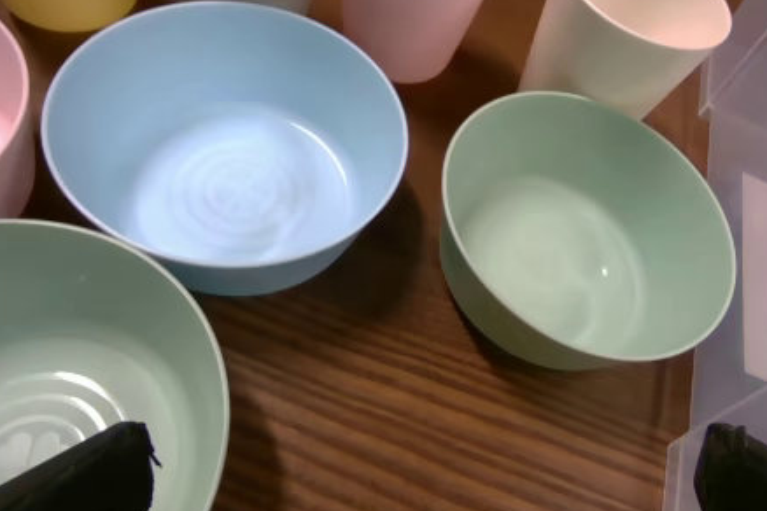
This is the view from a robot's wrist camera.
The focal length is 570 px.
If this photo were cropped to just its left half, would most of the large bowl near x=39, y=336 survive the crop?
Yes
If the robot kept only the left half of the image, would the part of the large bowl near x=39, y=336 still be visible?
Yes
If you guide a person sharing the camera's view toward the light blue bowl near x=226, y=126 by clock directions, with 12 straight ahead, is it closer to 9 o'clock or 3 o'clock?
9 o'clock
